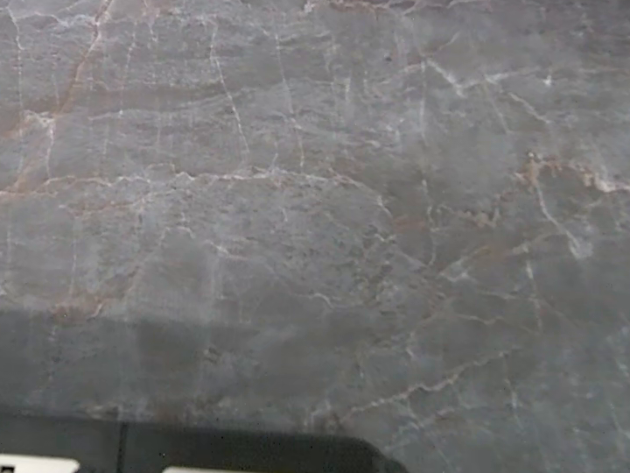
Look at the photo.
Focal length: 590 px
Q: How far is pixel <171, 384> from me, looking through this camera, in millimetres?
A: 153mm.
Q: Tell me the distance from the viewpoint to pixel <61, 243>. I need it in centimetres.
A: 16.0cm.
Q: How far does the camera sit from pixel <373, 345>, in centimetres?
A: 15.9cm.
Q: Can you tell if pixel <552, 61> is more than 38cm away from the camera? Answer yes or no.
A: No.
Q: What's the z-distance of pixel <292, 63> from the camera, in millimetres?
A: 177mm.
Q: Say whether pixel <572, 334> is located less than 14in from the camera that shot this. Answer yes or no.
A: Yes.
